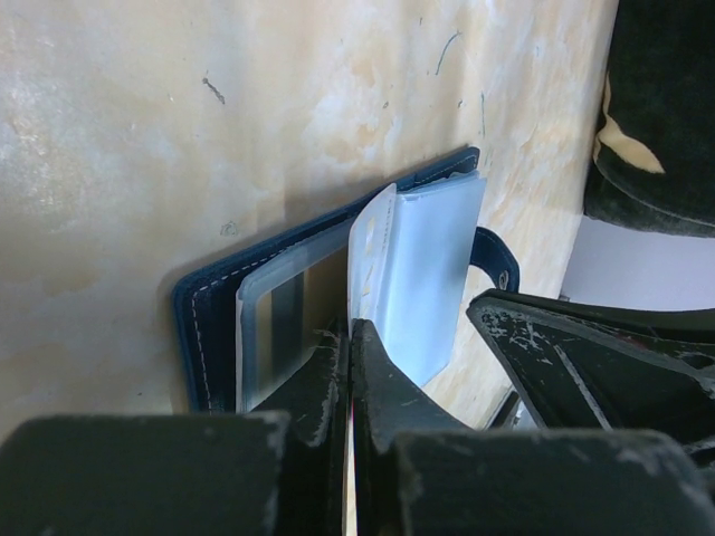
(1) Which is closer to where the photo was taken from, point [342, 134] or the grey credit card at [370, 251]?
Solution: point [342, 134]
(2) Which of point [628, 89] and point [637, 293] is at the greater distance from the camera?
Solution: point [637, 293]
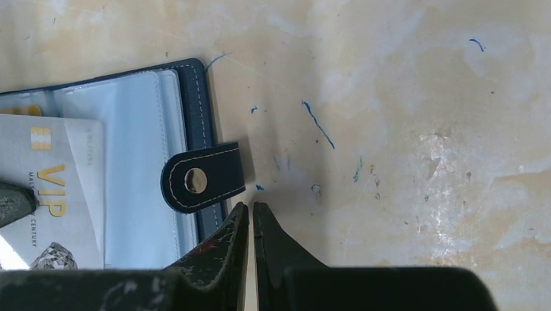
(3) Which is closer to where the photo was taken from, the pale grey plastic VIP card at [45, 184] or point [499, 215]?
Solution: point [499, 215]
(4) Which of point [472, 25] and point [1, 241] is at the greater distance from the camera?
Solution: point [1, 241]
